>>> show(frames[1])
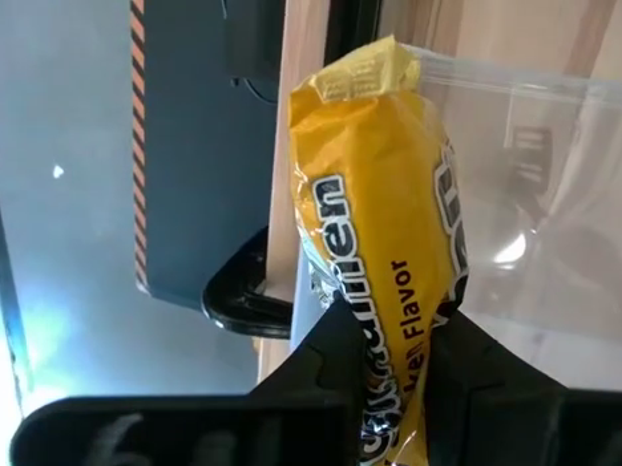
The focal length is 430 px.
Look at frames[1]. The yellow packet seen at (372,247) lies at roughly eight centimetres from the camera.
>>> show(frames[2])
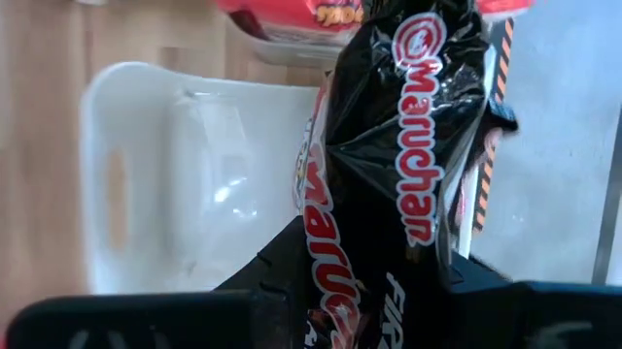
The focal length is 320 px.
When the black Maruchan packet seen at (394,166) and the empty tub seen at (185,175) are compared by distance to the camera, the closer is the black Maruchan packet.
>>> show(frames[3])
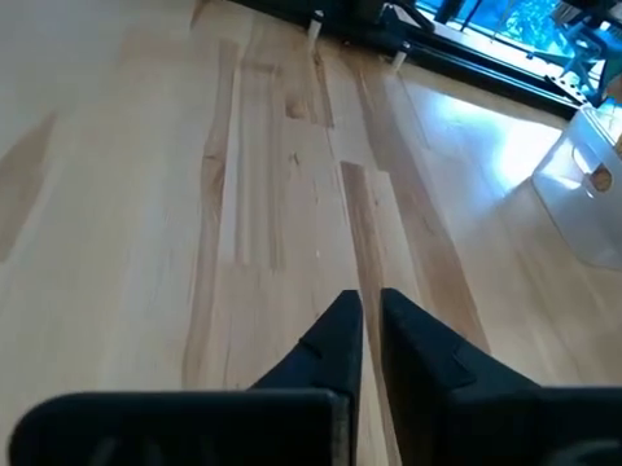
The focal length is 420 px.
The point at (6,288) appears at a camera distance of nineteen centimetres.
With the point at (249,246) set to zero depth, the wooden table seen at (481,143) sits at nineteen centimetres.
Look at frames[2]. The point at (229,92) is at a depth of twenty-three centimetres.
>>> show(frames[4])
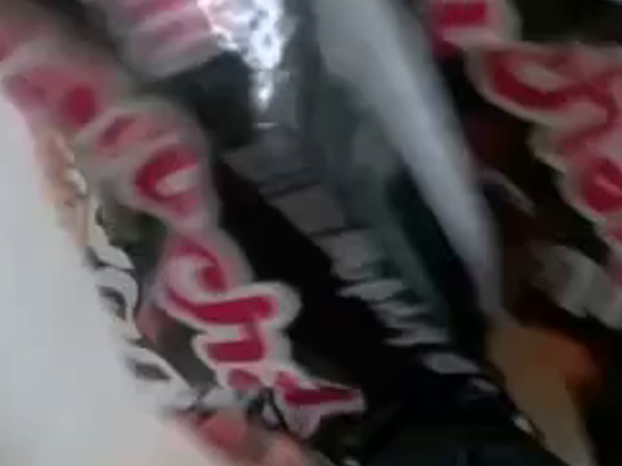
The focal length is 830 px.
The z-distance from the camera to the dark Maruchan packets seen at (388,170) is ten centimetres.
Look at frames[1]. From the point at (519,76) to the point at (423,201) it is fourteen centimetres.
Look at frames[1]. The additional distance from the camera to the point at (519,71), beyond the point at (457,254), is ten centimetres.
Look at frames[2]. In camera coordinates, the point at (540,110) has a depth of one hundred eighteen centimetres.
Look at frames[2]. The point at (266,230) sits twenty-five centimetres from the camera.
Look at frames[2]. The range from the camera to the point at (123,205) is twenty-three centimetres.
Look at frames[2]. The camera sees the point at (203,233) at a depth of twenty-four centimetres.
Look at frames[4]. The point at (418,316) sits ten centimetres from the camera.
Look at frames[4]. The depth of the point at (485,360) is ten centimetres.
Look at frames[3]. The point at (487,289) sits thirty centimetres from the camera.
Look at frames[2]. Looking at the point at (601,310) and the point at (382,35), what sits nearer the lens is the point at (601,310).
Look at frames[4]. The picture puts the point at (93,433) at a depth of twenty-one centimetres.
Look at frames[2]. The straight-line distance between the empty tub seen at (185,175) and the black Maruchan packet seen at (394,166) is twenty centimetres.
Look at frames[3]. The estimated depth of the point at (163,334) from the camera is twenty centimetres.
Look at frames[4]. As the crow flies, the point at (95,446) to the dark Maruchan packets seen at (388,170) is fourteen centimetres.
